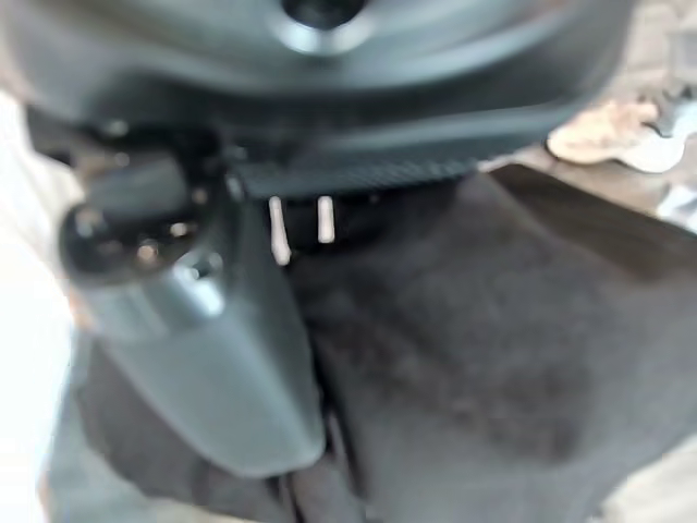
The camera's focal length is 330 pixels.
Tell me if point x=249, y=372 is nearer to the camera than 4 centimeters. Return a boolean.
False
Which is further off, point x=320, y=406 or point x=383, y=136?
Point x=320, y=406
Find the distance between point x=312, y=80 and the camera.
5.8 centimeters
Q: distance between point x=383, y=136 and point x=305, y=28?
2.4 centimeters
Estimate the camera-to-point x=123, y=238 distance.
6.4 centimeters
